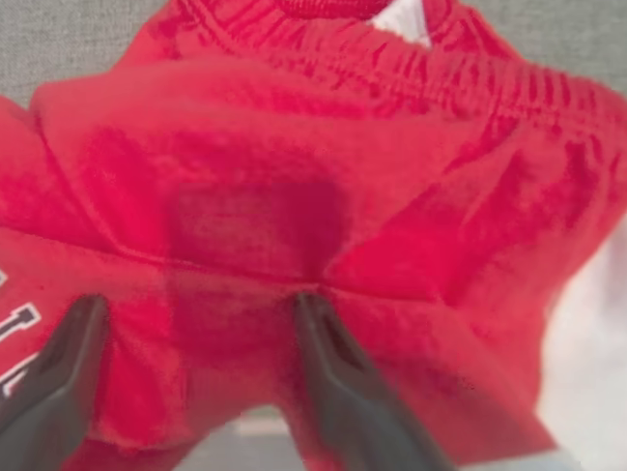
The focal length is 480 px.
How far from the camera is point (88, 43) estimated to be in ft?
0.458

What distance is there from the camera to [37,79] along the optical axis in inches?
5.41

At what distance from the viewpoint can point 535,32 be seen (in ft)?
0.497

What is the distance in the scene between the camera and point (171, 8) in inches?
5.03

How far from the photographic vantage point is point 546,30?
0.152 metres

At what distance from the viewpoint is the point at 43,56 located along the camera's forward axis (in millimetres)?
138

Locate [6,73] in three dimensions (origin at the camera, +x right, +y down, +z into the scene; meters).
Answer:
(-0.097, -0.052, 0.137)

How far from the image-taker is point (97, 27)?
14.0 cm

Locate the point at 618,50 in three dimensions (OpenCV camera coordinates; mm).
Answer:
(85, -52, 154)

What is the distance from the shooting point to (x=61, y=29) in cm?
14.0

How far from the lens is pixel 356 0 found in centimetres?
14.0
